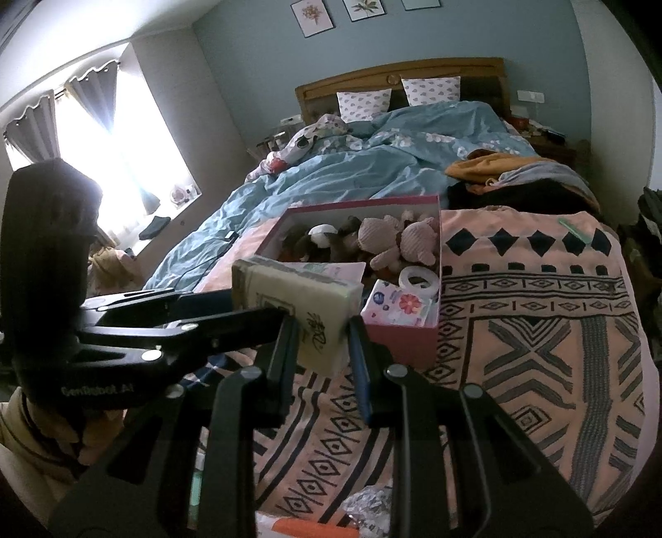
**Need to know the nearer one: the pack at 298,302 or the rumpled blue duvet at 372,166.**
The pack.

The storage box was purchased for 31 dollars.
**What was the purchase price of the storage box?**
31 dollars

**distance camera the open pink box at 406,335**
23.8 cm.

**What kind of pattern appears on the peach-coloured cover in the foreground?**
Dark geometric shapes and stripes

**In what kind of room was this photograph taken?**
The photograph was taken in a bedroom.

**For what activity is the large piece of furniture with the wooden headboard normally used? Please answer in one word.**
Sleeping

